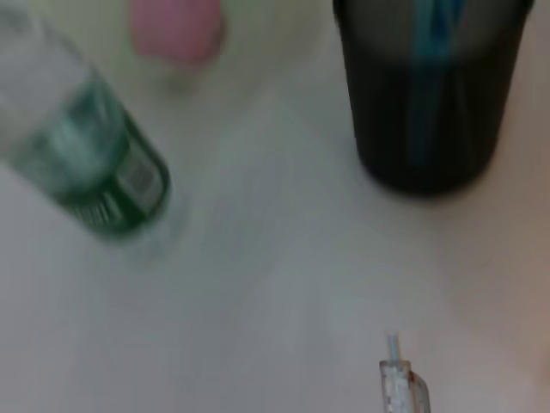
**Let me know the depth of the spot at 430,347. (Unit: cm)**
26.6 cm.

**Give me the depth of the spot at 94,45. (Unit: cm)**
41.0 cm.

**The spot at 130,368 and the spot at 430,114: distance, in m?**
0.213 m.

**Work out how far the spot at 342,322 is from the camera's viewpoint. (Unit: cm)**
28.1 cm.

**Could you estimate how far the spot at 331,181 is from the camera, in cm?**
32.0 cm.

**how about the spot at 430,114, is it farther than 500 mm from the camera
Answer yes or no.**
No.

